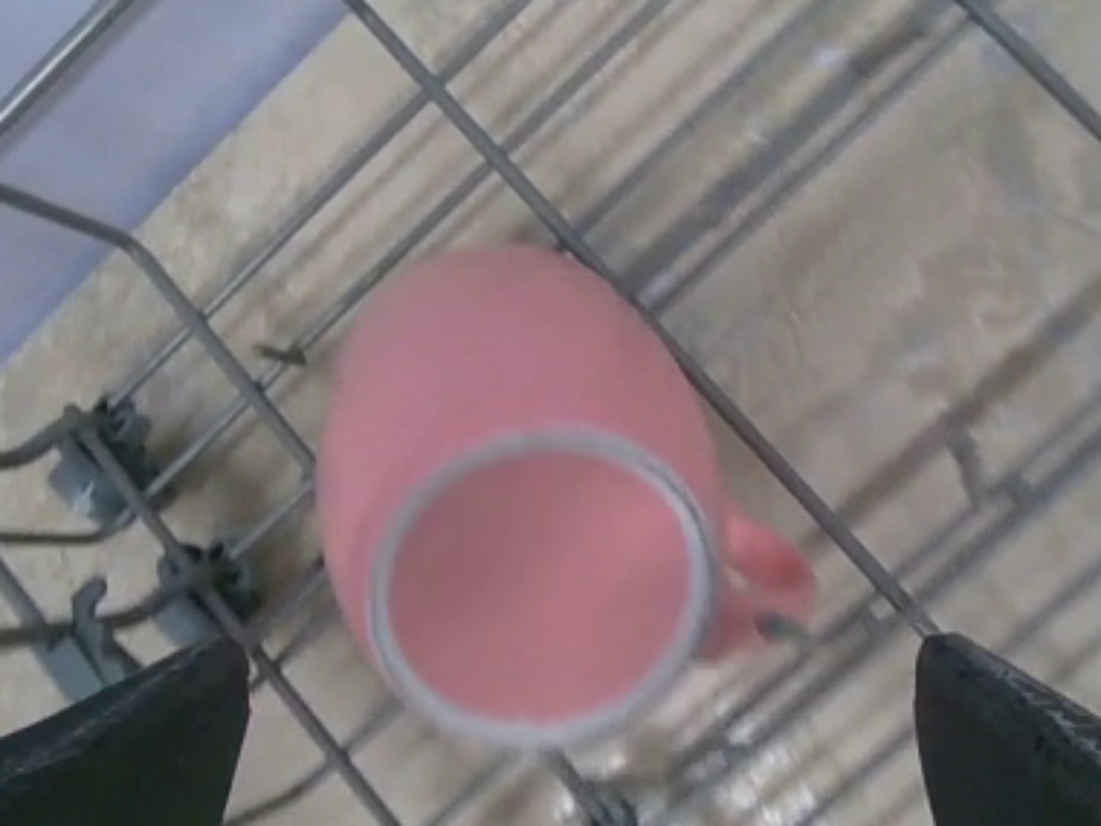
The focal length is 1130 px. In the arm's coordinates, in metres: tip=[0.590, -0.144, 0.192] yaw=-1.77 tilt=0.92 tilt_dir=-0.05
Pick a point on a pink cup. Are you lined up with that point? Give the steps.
Pink cup: pixel (540, 549)
Spot straight below the gripper: (632, 640)
Gap right in the picture ≈ -0.013 m
Gap up in the picture ≈ 0.015 m
Picture right, in the arm's axes = (cos(yaw), sin(yaw)) = (cos(-1.77), sin(-1.77)) = (-0.198, -0.980)
Picture up, in the arm's axes = (-sin(yaw), cos(yaw)) = (0.980, -0.198)
Move = gap right · picture right + gap up · picture up = -0.013 · (-0.198, -0.980) + 0.015 · (0.980, -0.198) = (0.017, 0.010) m
New position = tip + move = (0.590, -0.144) + (0.017, 0.010) = (0.607, -0.134) m
Length of the move = √(0.017² + 0.010²) = 0.01972 m
Lined up (within 0.02 m)? 0.01972 < 0.02, so yes
